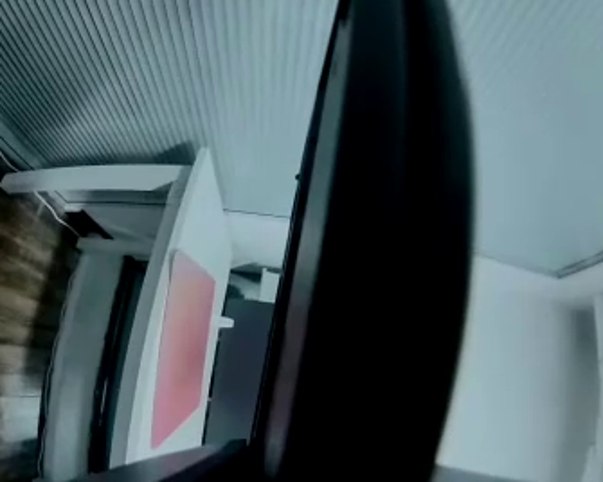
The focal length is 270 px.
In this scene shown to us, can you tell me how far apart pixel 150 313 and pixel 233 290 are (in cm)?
104.6

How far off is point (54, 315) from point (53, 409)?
42.0cm

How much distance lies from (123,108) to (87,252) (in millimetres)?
815

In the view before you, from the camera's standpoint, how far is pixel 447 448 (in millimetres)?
919

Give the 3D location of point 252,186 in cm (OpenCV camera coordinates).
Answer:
(-15.1, -17.7, 87.0)

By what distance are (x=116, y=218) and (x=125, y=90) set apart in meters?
0.63

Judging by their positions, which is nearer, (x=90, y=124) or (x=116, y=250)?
(x=90, y=124)

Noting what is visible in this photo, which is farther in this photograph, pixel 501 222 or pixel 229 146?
pixel 501 222

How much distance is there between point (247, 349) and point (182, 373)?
1.297 feet

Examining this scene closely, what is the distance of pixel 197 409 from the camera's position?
0.72 m

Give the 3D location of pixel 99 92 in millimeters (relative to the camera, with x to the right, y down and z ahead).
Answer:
(-483, -400, 567)

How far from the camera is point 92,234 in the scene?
111.1cm

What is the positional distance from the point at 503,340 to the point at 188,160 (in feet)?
5.38

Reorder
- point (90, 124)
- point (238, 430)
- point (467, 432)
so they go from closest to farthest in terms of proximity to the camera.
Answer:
point (90, 124)
point (238, 430)
point (467, 432)

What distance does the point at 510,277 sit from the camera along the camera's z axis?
1.19m

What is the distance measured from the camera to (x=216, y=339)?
3.217 ft

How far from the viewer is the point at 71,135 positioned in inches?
26.36

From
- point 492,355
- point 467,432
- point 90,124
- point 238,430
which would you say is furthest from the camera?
point 492,355

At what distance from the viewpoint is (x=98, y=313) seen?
110.6cm

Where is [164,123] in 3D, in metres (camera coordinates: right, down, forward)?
(-0.348, -0.325, 0.669)

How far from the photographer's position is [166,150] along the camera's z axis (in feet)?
2.45

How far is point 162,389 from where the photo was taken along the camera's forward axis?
470mm

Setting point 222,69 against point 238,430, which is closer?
point 222,69
